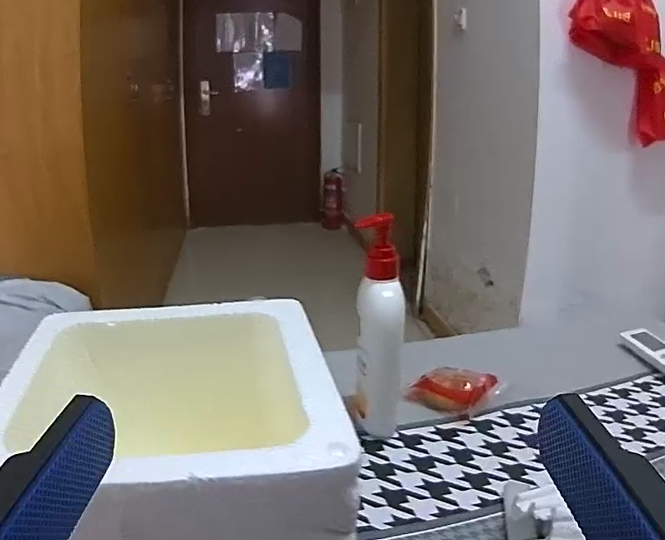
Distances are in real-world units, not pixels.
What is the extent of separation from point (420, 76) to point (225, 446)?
2515 mm

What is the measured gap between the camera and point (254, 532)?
19.6cm

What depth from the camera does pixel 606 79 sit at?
133.2 centimetres

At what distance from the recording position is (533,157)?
138.9cm

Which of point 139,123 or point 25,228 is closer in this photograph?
point 25,228

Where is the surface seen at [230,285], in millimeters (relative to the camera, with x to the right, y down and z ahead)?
(-565, 86, 2808)

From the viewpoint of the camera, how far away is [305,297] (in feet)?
8.757

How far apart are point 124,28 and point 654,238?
81.79 inches

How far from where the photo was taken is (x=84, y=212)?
51.42 inches

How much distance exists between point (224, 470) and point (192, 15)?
3864 millimetres

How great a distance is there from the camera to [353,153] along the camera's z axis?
350.4 centimetres

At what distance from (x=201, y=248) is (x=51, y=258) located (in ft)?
6.924

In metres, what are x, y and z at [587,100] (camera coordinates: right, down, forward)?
(0.767, -0.499, 1.344)

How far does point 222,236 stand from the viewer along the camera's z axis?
373.3cm

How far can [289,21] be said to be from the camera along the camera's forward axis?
11.525 ft

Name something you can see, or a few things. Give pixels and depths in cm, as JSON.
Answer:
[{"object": "houndstooth mat", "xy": [454, 468], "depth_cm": 40.8}]

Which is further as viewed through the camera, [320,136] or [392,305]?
[320,136]

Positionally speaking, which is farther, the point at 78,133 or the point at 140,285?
the point at 140,285
